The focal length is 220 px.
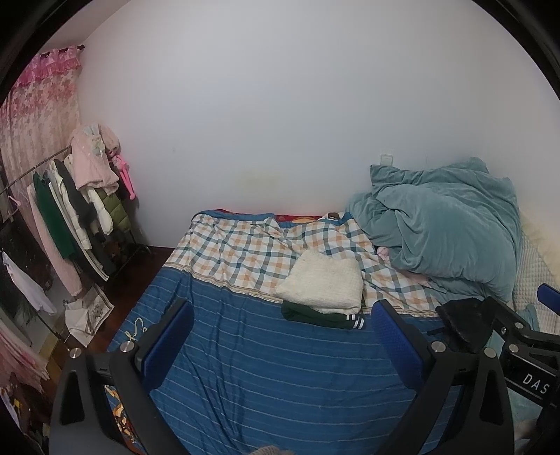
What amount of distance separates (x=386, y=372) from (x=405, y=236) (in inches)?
26.97

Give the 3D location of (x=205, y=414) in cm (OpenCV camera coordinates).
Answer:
(-29.5, 65.9, 58.2)

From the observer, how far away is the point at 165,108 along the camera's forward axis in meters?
1.24

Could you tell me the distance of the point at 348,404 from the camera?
63.5cm

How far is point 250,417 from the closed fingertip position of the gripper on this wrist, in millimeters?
798

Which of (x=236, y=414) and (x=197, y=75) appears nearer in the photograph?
(x=236, y=414)

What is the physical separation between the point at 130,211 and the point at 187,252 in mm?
1226

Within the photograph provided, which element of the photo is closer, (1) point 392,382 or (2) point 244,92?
(1) point 392,382

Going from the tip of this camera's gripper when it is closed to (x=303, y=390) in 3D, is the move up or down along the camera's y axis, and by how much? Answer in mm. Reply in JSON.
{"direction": "down", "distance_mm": 551}

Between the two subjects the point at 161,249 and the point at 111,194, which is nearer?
the point at 111,194

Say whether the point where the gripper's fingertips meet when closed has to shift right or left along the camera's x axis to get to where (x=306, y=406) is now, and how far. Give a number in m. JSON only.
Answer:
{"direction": "right", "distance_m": 0.089}

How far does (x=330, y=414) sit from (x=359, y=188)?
1.40 metres

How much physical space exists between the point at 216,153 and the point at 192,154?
0.21 metres

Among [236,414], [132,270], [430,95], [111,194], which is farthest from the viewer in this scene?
[132,270]

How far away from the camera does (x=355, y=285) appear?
95.4cm

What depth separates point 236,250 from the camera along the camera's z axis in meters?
1.38

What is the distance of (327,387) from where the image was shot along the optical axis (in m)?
0.70

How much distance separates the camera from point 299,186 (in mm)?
1534

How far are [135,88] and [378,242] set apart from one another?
7.081ft

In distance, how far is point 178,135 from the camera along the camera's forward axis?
138.3cm

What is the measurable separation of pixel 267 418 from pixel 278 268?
81.2cm

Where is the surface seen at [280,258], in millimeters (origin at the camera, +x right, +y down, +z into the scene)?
(-12, 107, 1297)

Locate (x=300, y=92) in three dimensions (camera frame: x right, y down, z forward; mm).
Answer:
(113, -943, 1133)

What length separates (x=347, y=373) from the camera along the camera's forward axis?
74.1 centimetres

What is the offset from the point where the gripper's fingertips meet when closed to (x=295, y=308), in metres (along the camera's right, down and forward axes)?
(0.057, 0.267, 0.811)

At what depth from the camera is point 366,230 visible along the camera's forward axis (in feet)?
4.13

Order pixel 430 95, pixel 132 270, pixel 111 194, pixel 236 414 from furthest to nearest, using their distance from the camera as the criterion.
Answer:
pixel 132 270 > pixel 111 194 > pixel 430 95 > pixel 236 414
